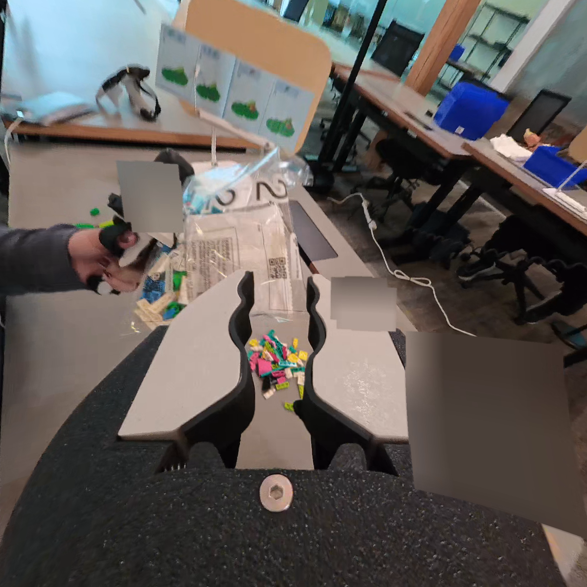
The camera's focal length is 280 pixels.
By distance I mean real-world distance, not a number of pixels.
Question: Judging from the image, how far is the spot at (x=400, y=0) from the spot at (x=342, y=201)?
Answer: 3.64 metres

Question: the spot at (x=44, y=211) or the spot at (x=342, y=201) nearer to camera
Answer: the spot at (x=44, y=211)

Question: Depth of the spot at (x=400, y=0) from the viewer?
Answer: 3.96 metres

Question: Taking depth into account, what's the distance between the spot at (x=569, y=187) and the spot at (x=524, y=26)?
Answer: 3.06 metres

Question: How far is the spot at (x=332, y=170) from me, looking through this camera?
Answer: 2.80 metres

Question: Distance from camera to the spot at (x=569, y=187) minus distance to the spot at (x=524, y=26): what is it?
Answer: -1.71 metres

